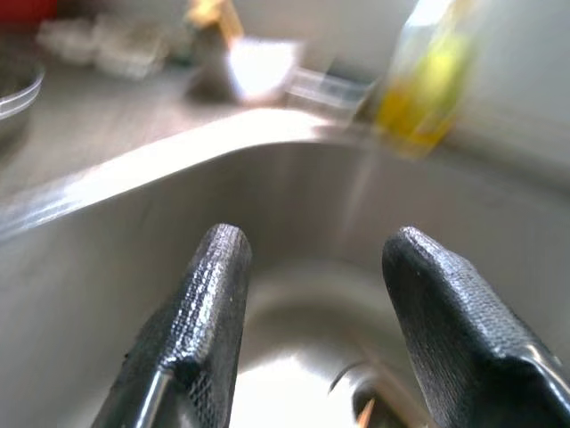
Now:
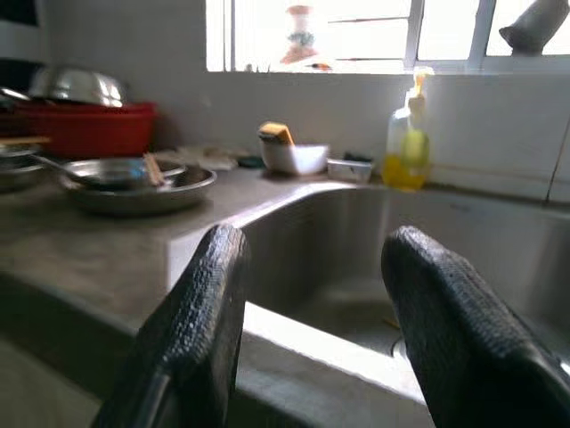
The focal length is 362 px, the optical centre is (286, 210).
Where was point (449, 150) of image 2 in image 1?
[503, 87]
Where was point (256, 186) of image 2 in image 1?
[149, 114]
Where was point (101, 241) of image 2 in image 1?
out of view
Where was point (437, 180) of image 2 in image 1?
[468, 136]
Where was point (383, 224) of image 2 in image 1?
[361, 198]
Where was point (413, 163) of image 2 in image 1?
[432, 107]
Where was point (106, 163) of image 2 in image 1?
out of view
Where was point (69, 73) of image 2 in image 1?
out of view
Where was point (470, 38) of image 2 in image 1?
out of view
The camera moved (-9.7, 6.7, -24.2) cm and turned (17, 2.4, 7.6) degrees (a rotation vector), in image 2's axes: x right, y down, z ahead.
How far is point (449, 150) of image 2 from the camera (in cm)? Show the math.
Match in image 1: (503, 87)
Lens distortion: small
With the camera's turn undone = (503, 87) rotated by (-17, -2.4, -7.6) degrees = (461, 176)
Shift in y = 176 - 150 = 26 px
Pixels from centre = 176 - 210 = -34 px
Depth = (focal length × move down - pixels from centre × move ahead) / shift = (362 × 6.7 - (-34) × (-24.2)) / 26 = (2425.4 - 822.8) / 26 = 1602.6 / 26 = 61.6 cm
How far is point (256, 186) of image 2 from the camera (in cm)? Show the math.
Match in image 1: (149, 114)
Lens distortion: small
With the camera's turn undone = (149, 114) rotated by (-17, -2.4, -7.6) degrees = (131, 242)
Shift in x = 131 - 256 = -125 px
Pixels from centre = 131 - 286 = -155 px
Depth = (focal length × move right - pixels from centre × move ahead) / shift = (362 × (-9.7) - (-155) × (-24.2)) / (-125) = (-3511.4 - 3751) / (-125) = -7262.4 / (-125) = 58.1 cm
